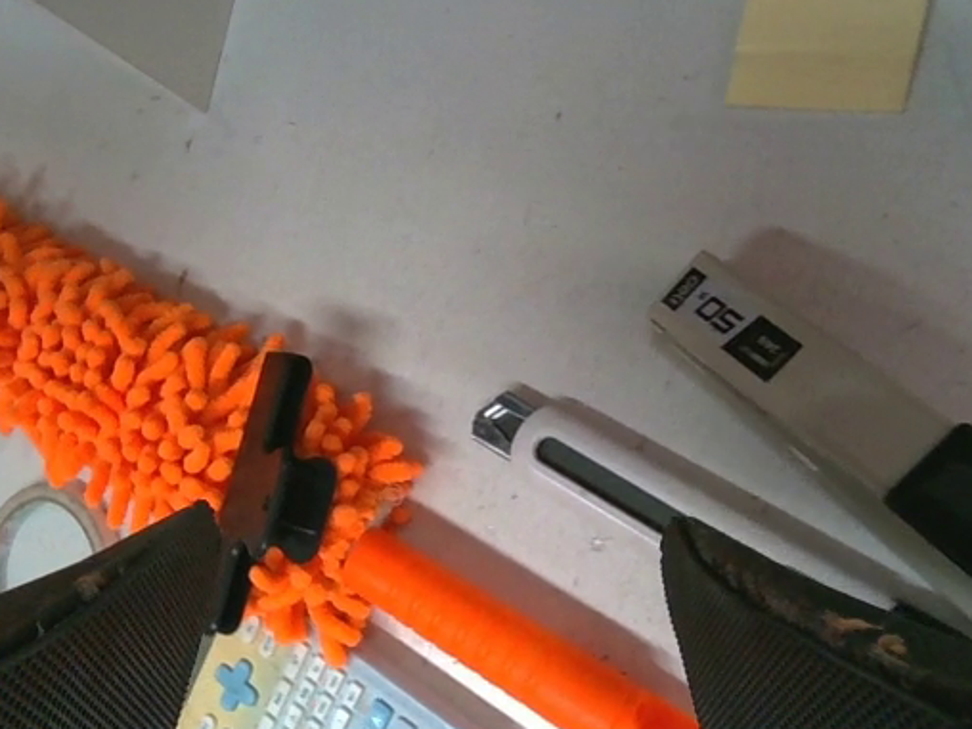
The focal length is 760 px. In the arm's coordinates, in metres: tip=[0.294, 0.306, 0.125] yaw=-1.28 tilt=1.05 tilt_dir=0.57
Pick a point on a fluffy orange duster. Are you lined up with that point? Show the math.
Fluffy orange duster: pixel (125, 383)
Going straight down, the gripper lands at: (591, 529)
Gap right in the picture ≈ -0.177 m
Gap up in the picture ≈ 0.054 m
Picture right, in the arm's axes = (cos(yaw), sin(yaw)) = (cos(-1.28), sin(-1.28)) = (0.287, -0.958)
Picture up, in the arm's axes = (-sin(yaw), cos(yaw)) = (0.958, 0.287)
Move = gap right × picture right + gap up × picture up = -0.177 × (0.287, -0.958) + 0.054 × (0.958, 0.287) = (0.001, 0.185) m
Target = tip + move = (0.294, 0.306) + (0.001, 0.185) = (0.295, 0.491) m
Length of the move = √(0.001² + 0.185²) = 0.185 m
Lined up (within 0.02 m)? 0.185 ≥ 0.02, so no
